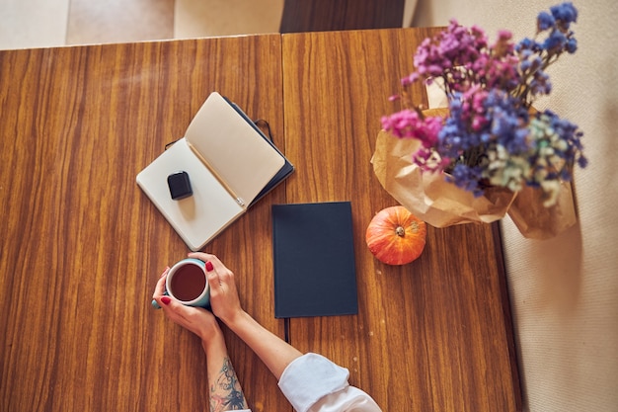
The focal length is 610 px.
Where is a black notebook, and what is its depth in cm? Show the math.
Pixel: (314, 260)
Endpoints: (311, 204), (317, 315)
Apparent span = √((317 - 311)² + (315 - 204)²) = 111 px
True span ≈ 20.5 cm
Depth = focal length × true span / apparent span = 610 × 20.5 / 111 = 112.7 cm
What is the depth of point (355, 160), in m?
1.17
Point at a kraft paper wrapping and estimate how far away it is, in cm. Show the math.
Pixel: (432, 188)
Endpoints: (372, 157), (498, 219)
Apparent span = √((498 - 372)² + (219 - 157)²) = 140 px
True span ≈ 22.3 cm
Depth = focal length × true span / apparent span = 610 × 22.3 / 140 = 97.2 cm
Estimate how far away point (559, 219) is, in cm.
90.4
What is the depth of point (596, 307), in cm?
88.2
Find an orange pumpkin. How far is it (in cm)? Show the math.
Pixel: (396, 236)
Endpoints: (367, 230), (424, 241)
Apparent span = √((424 - 367)² + (241 - 230)²) = 58 px
True span ≈ 10.3 cm
Depth = focal length × true span / apparent span = 610 × 10.3 / 58 = 108.3 cm
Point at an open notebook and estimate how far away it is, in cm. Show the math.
Pixel: (215, 171)
Endpoints: (170, 222), (255, 125)
Apparent span = √((255 - 170)² + (222 - 125)²) = 129 px
True span ≈ 23.9 cm
Depth = focal length × true span / apparent span = 610 × 23.9 / 129 = 113.0 cm
